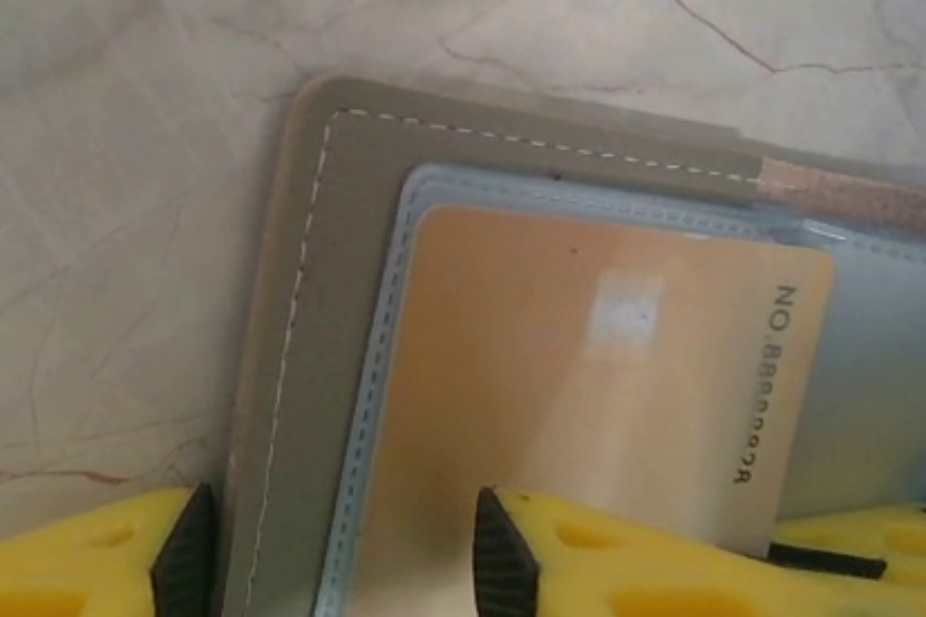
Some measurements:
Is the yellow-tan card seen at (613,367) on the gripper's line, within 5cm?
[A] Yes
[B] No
[A]
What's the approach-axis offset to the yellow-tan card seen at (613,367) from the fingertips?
0.013m
